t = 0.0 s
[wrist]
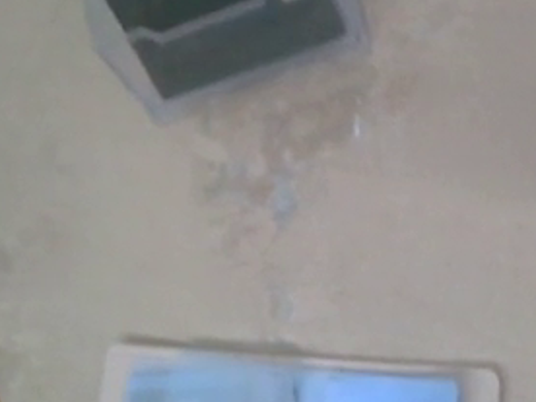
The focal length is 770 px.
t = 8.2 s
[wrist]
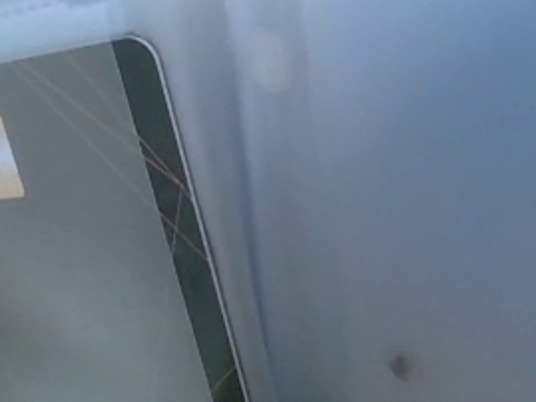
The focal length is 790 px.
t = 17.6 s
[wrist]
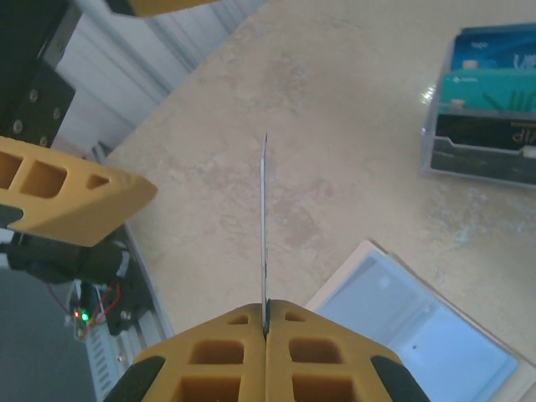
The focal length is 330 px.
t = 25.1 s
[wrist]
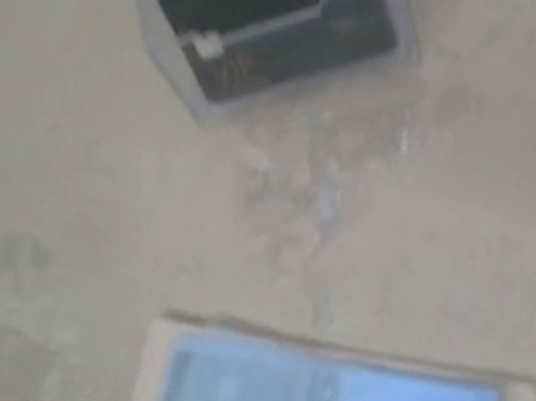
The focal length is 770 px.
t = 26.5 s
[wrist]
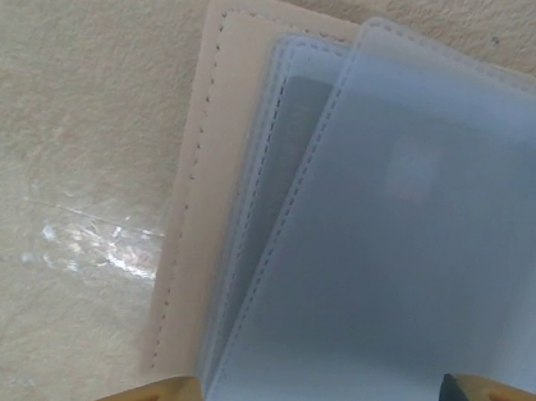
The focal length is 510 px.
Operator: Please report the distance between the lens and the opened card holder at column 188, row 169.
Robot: 0.103 m
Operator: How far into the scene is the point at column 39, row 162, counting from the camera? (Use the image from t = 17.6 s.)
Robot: 0.100 m
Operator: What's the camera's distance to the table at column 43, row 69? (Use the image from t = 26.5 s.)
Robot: 0.102 m
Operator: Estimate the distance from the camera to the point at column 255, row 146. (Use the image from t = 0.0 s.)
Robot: 0.334 m
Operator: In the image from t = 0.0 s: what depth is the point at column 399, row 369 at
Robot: 0.282 m
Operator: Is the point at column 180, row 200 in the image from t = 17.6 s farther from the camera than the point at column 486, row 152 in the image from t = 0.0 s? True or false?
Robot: True
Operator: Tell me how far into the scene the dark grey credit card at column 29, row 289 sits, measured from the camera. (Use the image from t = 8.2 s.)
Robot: 0.100 m
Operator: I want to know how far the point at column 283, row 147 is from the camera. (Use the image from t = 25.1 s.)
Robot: 0.338 m
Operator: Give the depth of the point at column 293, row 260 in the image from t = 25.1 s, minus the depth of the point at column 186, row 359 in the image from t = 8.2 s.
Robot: 0.227 m
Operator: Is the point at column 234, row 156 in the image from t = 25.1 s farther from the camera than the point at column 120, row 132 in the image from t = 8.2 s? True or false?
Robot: True
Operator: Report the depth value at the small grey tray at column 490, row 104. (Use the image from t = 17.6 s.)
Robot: 0.289 m
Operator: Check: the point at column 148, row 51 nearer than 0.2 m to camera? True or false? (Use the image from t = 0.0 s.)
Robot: False
